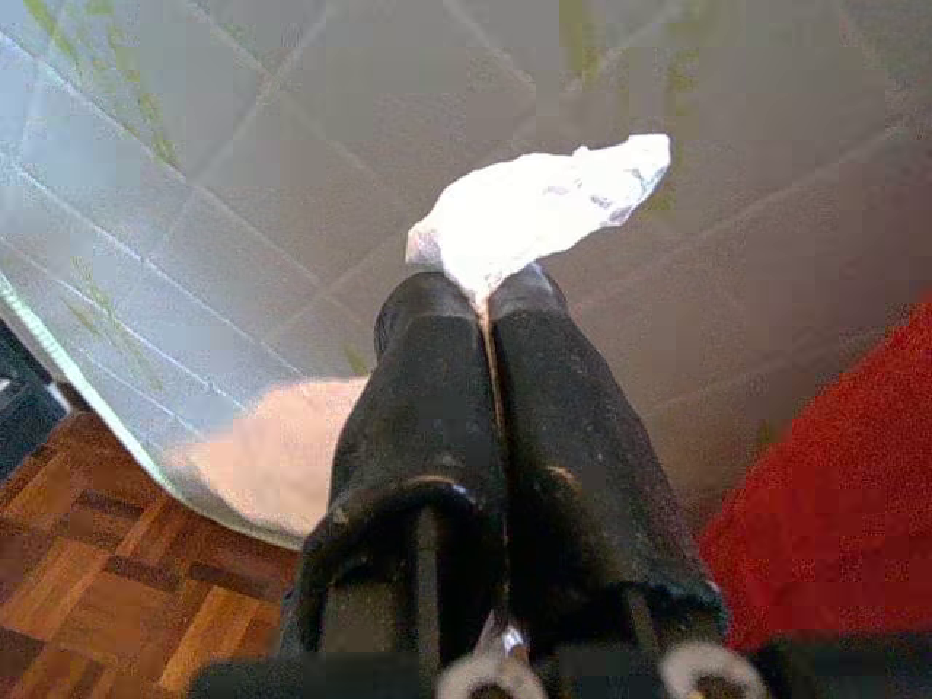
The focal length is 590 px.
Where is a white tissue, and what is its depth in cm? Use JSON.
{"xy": [510, 214], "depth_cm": 9.3}
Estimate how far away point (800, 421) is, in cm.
23.6
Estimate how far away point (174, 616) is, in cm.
76.9
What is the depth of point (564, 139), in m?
0.276
